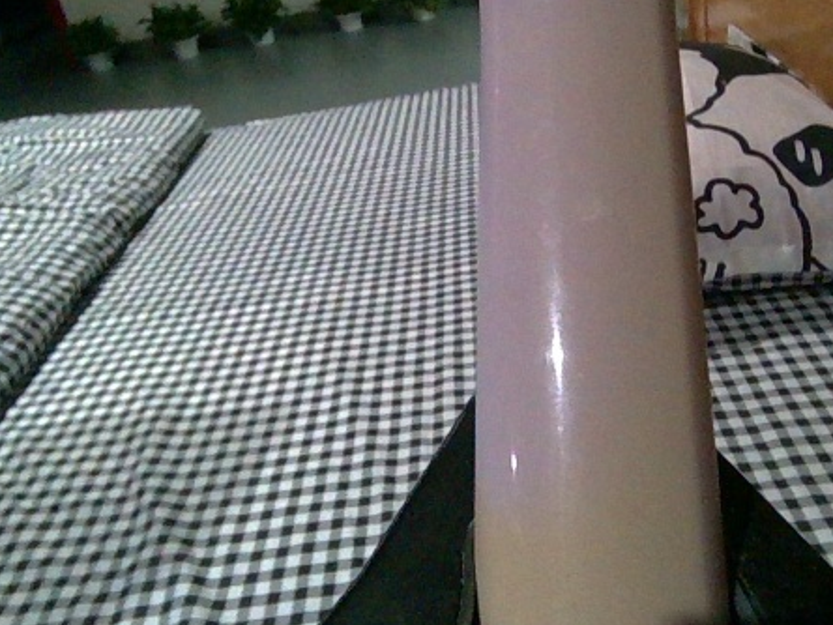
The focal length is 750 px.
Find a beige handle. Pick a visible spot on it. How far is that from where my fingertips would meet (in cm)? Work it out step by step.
Where the fingertips would meet: pixel (561, 412), depth ≈ 10.0 cm
Beige handle: pixel (586, 257), depth ≈ 7.9 cm
Forward = object depth − fingertip depth = 7.9 − 10.0 = -2.1 cm
Right of the fingertips ≈ 0.1 cm
Down from the fingertips ≈ -2.1 cm
Distance = √(forward² + right² + down²) = √((-2.1)² + 0.1² + (-2.1)²) = 3.0 cm
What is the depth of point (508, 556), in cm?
7.1
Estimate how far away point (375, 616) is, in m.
0.069
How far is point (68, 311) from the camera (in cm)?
96.9
